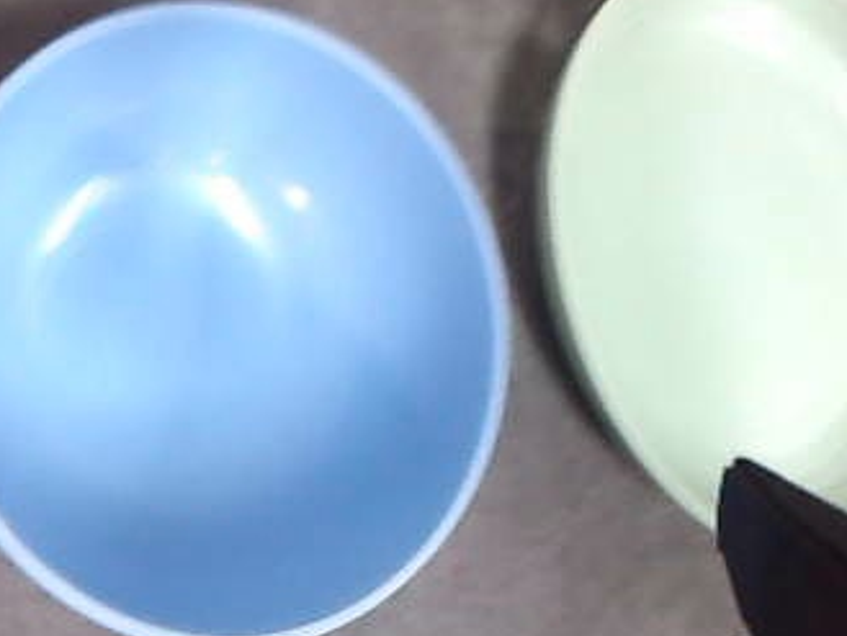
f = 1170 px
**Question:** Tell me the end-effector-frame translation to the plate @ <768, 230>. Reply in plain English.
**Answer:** It's 159 mm right, 71 mm down and 264 mm forward in the gripper's frame.

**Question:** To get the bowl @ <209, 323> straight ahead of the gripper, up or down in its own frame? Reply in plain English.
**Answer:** To aim directly at the bowl @ <209, 323>, the end effector must shift, in its own frame, down.

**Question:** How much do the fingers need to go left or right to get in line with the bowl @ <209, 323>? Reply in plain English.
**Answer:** About 22 mm left, I think.

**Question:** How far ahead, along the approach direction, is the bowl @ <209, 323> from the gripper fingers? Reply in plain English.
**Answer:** 164 mm.

